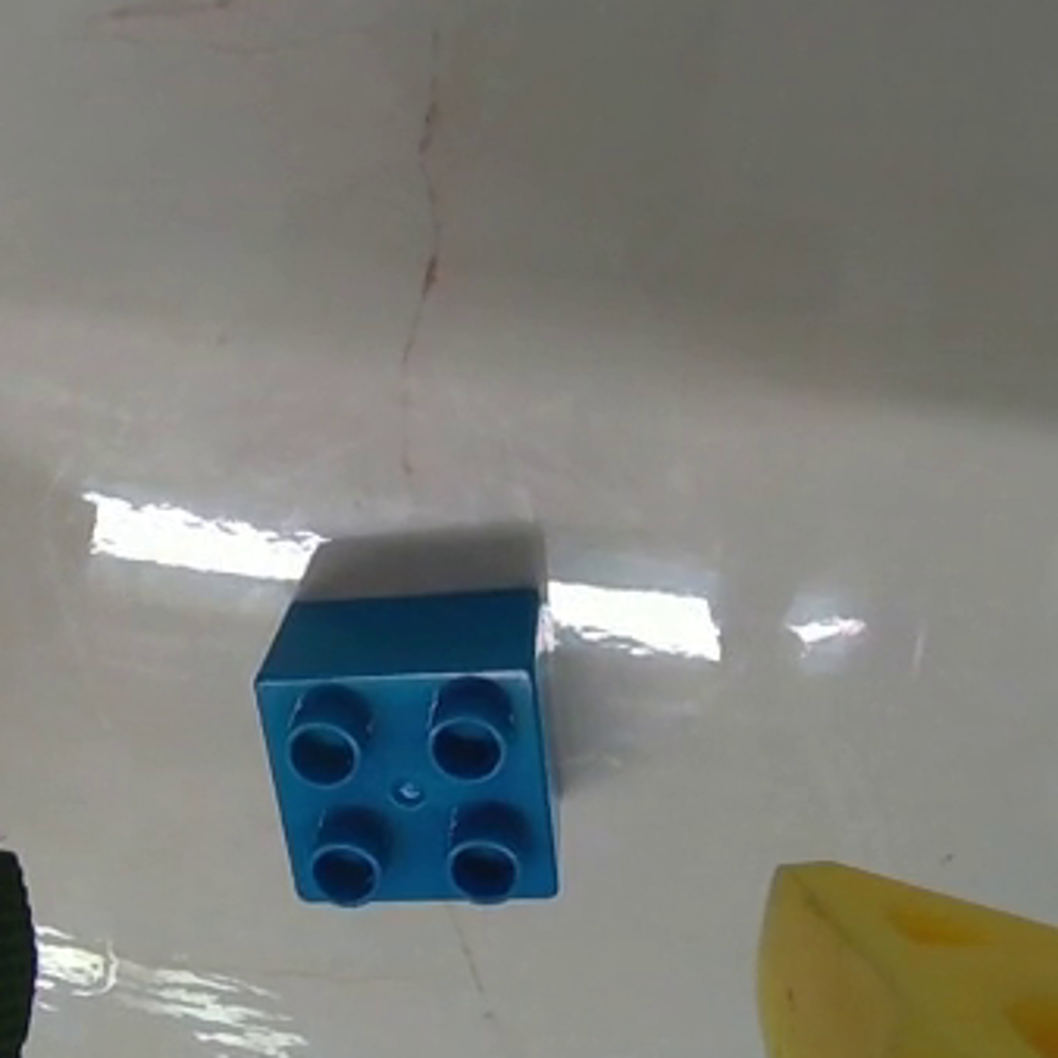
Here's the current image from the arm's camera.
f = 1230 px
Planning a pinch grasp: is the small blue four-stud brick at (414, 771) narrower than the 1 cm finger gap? No
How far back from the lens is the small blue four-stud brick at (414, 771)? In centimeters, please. 14 cm
